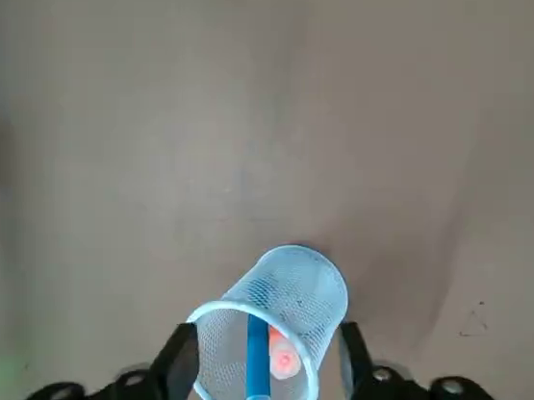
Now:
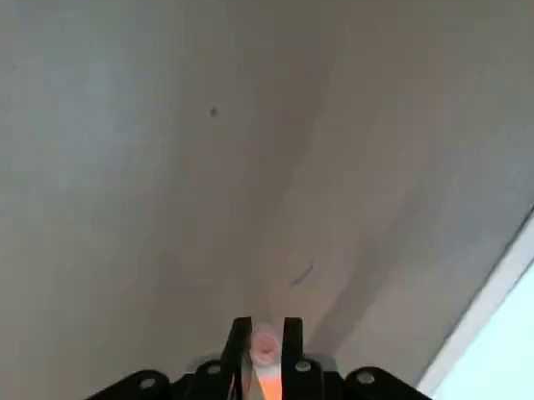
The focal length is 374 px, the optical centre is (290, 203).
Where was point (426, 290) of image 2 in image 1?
out of view
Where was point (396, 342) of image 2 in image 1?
out of view
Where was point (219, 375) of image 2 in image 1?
on the gripper
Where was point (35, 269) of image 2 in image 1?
[497, 376]
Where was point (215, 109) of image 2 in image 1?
out of view
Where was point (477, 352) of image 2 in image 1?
out of view
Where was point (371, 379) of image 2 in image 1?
on the gripper
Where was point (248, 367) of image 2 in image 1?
on the gripper
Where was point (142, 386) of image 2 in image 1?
on the gripper
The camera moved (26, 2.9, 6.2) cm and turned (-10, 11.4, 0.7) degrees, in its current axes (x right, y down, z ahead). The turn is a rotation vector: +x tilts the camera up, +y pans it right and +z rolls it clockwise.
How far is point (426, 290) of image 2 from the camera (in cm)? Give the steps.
Same point in image 1: out of view, so can't triangulate
Estimated depth ≈ 19.6 cm
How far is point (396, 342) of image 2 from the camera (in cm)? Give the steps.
Same point in image 1: out of view, so can't triangulate
Estimated depth ≈ 21.4 cm
